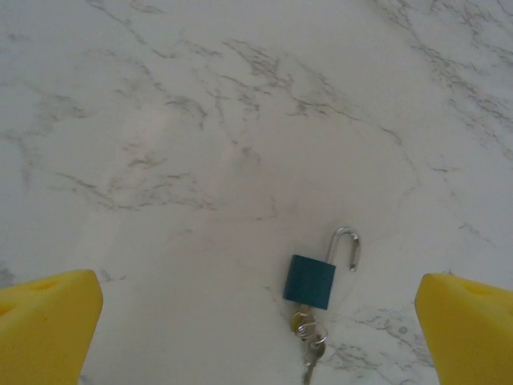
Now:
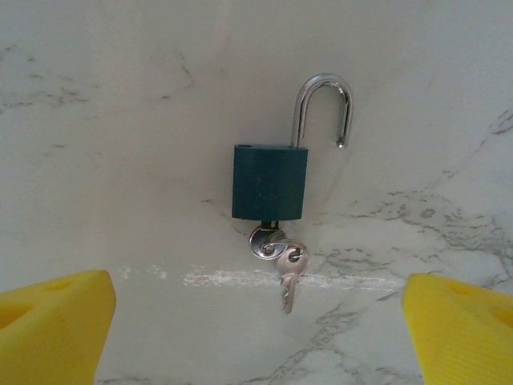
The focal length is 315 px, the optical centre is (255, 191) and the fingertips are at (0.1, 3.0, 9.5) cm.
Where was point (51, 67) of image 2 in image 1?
[203, 188]
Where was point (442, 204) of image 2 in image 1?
[412, 325]
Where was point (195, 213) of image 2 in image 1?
[257, 295]
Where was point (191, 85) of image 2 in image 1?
[275, 216]
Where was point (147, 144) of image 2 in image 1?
[241, 243]
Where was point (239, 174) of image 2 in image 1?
[294, 271]
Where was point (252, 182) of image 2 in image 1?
[300, 277]
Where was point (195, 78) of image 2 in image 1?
[278, 213]
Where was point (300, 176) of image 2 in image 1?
[329, 281]
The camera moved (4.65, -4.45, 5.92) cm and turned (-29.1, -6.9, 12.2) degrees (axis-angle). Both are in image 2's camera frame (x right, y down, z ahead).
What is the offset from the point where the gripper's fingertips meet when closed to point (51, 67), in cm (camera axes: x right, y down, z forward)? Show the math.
Same point in image 1: (203, 188)
Lens distortion: small
With the camera's turn undone = (203, 188) rotated by (29.1, 6.9, -12.2) degrees = (219, 23)
Parallax in x = 219 - 51 = 168 px
Pixels from centre = 219 - 255 = -36 px
Depth = (focal length × move right - pixels from centre × move ahead) / parallax = (315 × 4.65 - (-36) × 5.92) / 168 = (1464.75 - (-213.12)) / 168 = 1677.87 / 168 = 10.0 cm
Right of the camera = (x - centre x) × depth / focal length = (51 - 255) × 10.0 / 315 = -6.5 cm
Down from the camera = (y - centre y) × depth / focal length = (67 - 191) × 10.0 / 315 = -3.9 cm
From the fingertips = (right, down, depth) - fingertips = (-6.5, -3.9, 10.0) - (0.1, 3.0, 9.5) = (-6.6, -6.9, 0.5) cm
Would closing now pinch that exact spot? no
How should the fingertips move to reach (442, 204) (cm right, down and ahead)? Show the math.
Same point in image 1: (412, 325)
Lens distortion: small
With the camera's turn undone = (412, 325) rotated by (29.1, 6.9, -12.2) degrees = (461, 121)
Parallax in y = 121 - 204 = -83 px
Pixels from centre = 121 - 191 = -70 px
Depth = (focal length × move down - pixels from centre × move ahead) / parallax = (315 × (-4.45) - (-70) × 5.92) / (-83) = (-1401.75 - (-414.4)) / (-83) = -987.35 / (-83) = 11.9 cm
Right of the camera = (x - centre x) × depth / focal length = (442 - 255) × 11.9 / 315 = 7.1 cm
Down from the camera = (y - centre y) × depth / focal length = (204 - 191) × 11.9 / 315 = 0.5 cm
From the fingertips = (right, down, depth) - fingertips = (7.1, 0.5, 11.9) - (0.1, 3.0, 9.5) = (7.0, -2.5, 2.4) cm
Would closing now pinch that exact spot? no
